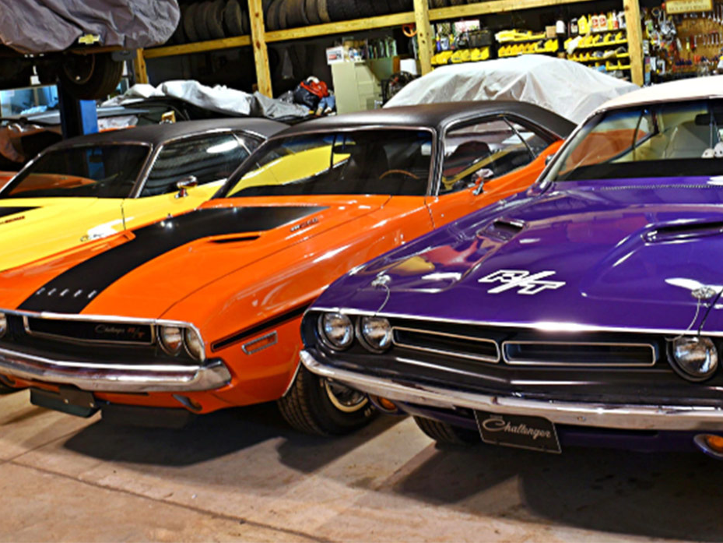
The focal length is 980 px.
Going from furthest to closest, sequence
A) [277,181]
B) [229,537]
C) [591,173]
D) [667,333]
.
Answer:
[277,181]
[591,173]
[229,537]
[667,333]

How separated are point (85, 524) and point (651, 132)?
280cm

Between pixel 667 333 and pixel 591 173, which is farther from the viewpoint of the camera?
pixel 591 173

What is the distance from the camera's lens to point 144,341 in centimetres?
382

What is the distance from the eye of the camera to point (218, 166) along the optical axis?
21.0ft

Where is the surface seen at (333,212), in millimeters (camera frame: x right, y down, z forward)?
(-129, -273, 4515)

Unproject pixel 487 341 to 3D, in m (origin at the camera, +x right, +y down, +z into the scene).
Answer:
(0.38, 0.21, 2.91)

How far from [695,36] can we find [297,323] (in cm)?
937

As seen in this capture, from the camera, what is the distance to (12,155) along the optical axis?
1057cm

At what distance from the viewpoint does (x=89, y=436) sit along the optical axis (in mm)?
4573

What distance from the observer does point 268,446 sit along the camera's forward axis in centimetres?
412

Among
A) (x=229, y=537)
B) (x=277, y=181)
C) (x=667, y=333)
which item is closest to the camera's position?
(x=667, y=333)

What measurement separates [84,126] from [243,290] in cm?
629

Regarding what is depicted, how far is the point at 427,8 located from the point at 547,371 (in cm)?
1080

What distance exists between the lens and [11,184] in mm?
6726

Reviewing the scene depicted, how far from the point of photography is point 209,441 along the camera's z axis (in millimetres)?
4285

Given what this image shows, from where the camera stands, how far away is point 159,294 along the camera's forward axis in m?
3.81

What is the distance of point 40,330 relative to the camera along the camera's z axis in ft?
13.6

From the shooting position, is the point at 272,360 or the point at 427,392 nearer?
the point at 427,392

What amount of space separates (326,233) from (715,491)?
1.94 metres

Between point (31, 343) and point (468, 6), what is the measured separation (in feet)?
31.7

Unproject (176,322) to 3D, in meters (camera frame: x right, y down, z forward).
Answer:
(-0.68, 0.19, 3.62)

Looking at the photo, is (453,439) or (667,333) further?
(453,439)
